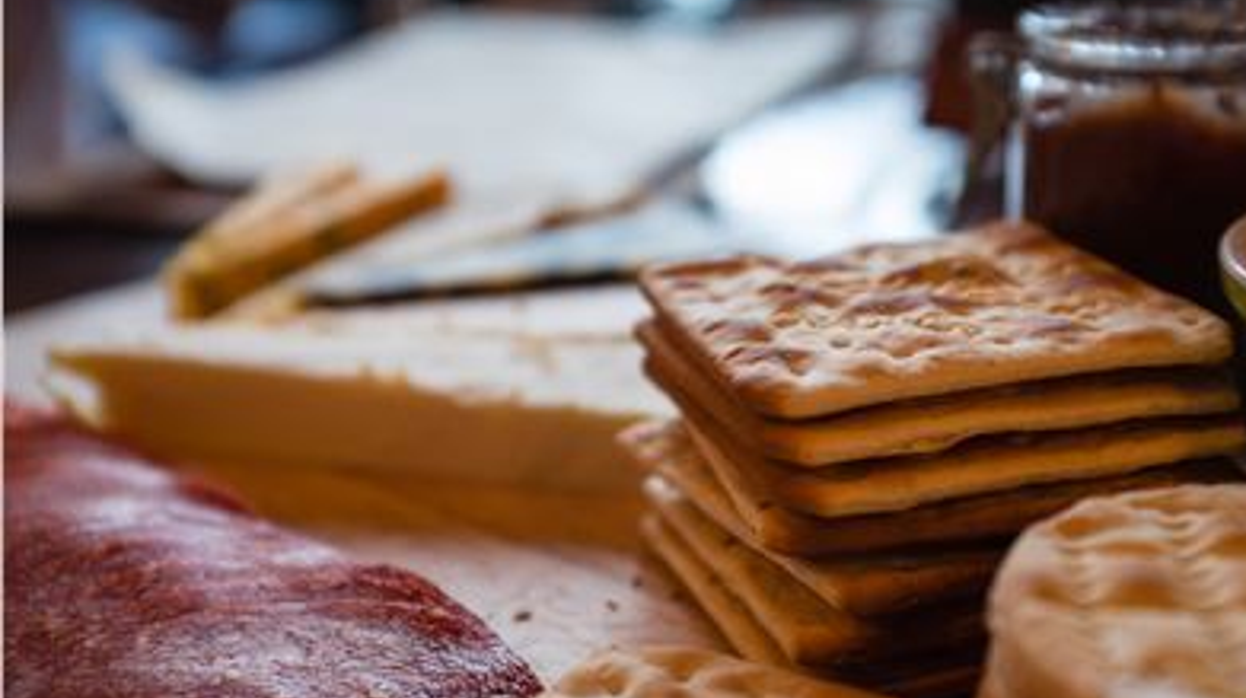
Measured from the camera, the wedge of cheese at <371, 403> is 47.1 centimetres away.
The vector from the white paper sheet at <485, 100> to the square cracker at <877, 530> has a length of 47.3 centimetres.
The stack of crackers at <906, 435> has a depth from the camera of 35.4 centimetres.
